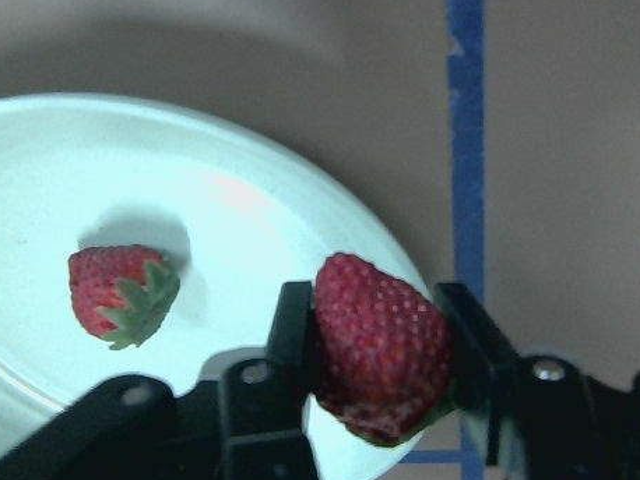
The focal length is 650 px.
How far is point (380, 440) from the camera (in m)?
0.129
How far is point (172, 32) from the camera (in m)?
0.174
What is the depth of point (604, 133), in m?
0.183
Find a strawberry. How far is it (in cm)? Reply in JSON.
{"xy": [383, 336], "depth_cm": 12.5}
